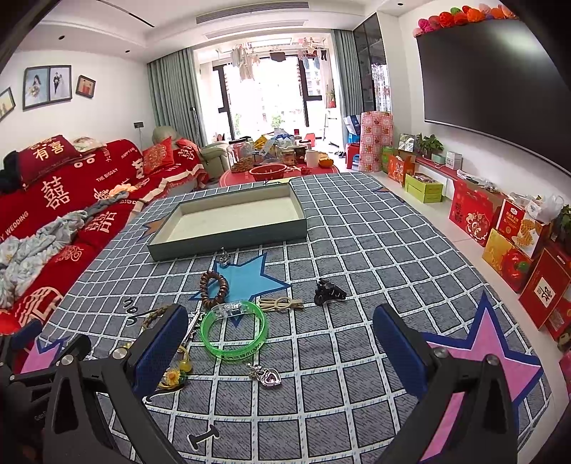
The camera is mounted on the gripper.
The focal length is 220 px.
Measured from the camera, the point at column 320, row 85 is 12.4 ft away.
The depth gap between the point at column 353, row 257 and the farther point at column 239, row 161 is 3.3 ft.
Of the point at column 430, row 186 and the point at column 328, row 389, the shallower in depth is the point at column 328, row 389.
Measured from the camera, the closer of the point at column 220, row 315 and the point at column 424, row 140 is the point at column 220, row 315.
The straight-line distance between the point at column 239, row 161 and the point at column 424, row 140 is 6.7 ft.
